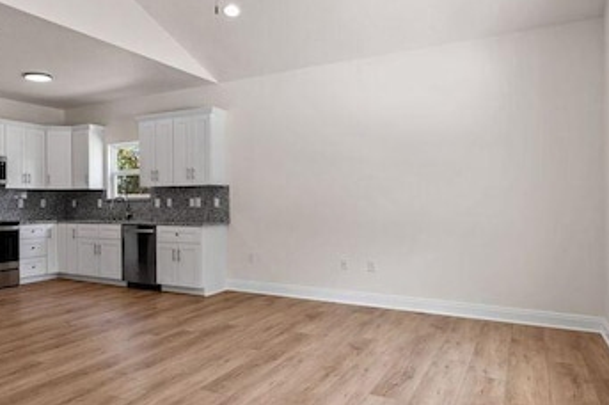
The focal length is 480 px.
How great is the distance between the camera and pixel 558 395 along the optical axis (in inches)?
126

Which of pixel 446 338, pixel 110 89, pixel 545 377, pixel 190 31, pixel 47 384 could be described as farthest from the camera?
pixel 110 89

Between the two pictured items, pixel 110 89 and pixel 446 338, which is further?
pixel 110 89

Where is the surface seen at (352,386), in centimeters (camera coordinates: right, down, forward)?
(27, 116, 313)

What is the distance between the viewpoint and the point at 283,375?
325 centimetres

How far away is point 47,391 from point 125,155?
499 centimetres

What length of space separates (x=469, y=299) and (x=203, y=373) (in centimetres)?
300

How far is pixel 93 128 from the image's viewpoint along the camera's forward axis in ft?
22.6

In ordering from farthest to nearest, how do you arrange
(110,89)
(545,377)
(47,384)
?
(110,89)
(545,377)
(47,384)

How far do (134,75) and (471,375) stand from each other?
187 inches

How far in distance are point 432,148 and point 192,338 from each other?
311 centimetres

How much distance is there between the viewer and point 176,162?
6207mm

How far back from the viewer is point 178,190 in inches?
261

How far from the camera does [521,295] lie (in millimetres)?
4971

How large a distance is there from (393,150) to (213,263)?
8.40 feet

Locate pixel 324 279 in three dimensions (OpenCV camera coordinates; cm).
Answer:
(17, 91, 576)

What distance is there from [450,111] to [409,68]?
2.06ft

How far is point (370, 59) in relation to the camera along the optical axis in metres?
5.54

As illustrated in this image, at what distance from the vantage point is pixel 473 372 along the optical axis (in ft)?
11.6

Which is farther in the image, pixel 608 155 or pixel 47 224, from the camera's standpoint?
pixel 47 224

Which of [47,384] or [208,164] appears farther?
[208,164]

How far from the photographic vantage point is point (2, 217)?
642 cm

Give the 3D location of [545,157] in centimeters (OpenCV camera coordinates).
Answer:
(214, -42, 491)
